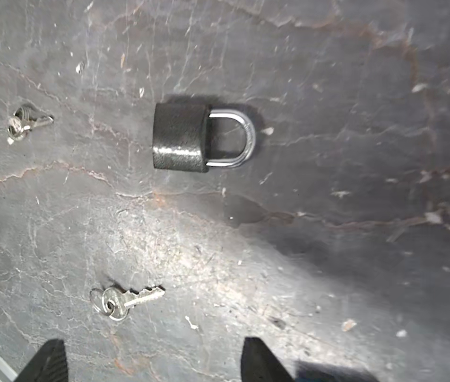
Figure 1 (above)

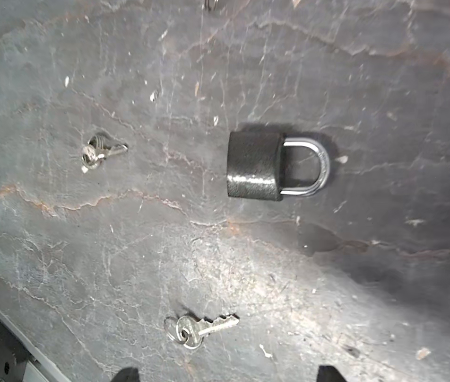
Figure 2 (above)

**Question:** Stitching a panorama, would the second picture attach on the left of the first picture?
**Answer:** Yes.

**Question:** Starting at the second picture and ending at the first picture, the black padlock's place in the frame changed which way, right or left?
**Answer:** Left.

